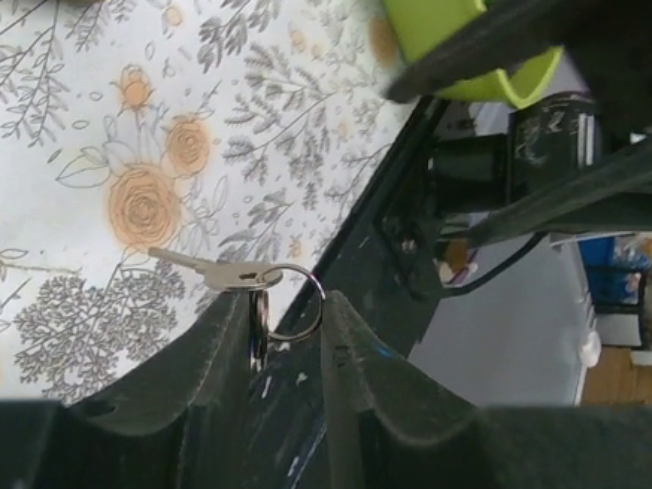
The scene depth at the surface at 237,254 is 31 centimeters.
Relative to the camera, the surface at 52,224 is deeper than the surface at 637,440 by 19 centimeters.
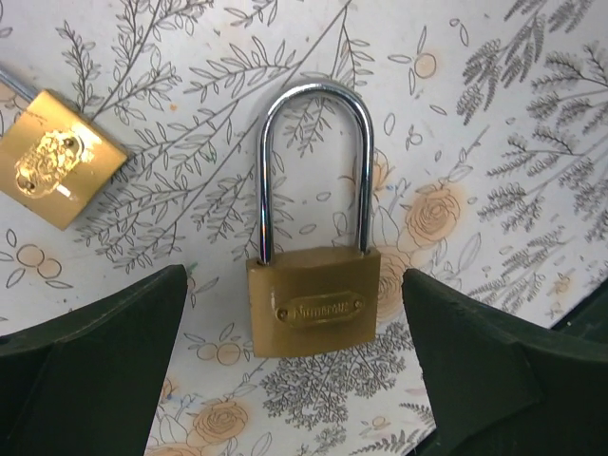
The scene depth at the surface at 374,165 is 16 centimeters.
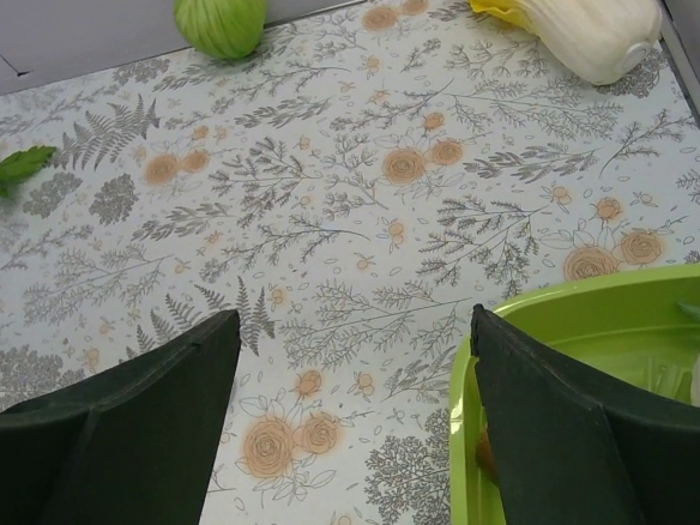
The scene depth at the surface at 164,6 is 55 centimeters.
